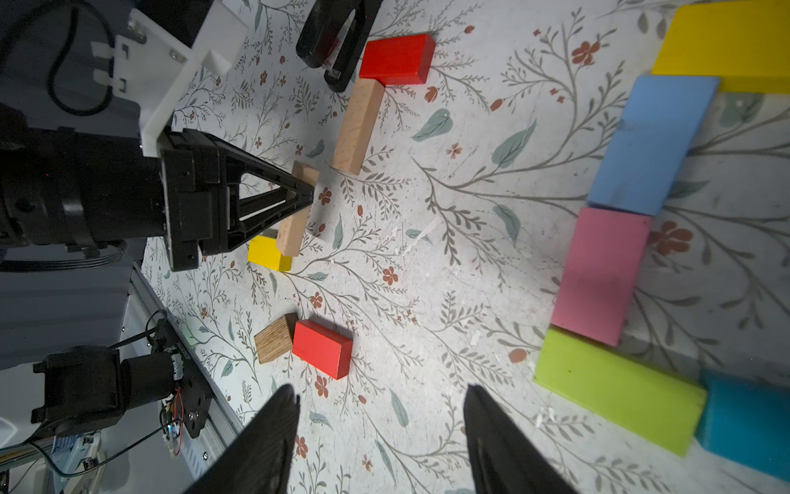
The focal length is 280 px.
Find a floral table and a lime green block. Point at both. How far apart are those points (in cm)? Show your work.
Floral table: pixel (426, 264), depth ≈ 20.9 cm
Lime green block: pixel (616, 394), depth ≈ 13.3 cm
Offset in the image plane ≈ 9.5 cm
Depth offset = 20.9 - 13.3 = 7.6 cm
Distance = √(offset in the image plane² + depth offset²) = √(9.5² + 7.6²) = 12.2 cm
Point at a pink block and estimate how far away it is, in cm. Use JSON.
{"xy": [603, 274], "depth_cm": 13.8}
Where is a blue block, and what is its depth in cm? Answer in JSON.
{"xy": [649, 145], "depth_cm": 13.2}
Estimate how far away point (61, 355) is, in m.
0.319
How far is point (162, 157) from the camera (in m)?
0.140
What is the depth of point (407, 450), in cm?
20.7
